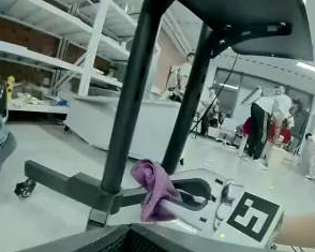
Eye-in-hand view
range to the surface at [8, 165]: 49.0 centimeters
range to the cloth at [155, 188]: 24.5 centimeters
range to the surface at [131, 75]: 32.2 centimeters
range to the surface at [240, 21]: 35.2 centimeters
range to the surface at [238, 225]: 17.5 centimeters
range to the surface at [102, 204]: 29.4 centimeters
